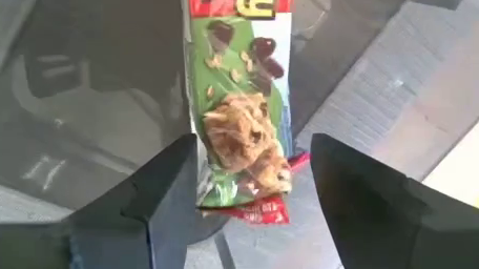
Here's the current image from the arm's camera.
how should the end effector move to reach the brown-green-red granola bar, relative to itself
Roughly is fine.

6 mm left / 32 mm up / 9 mm back

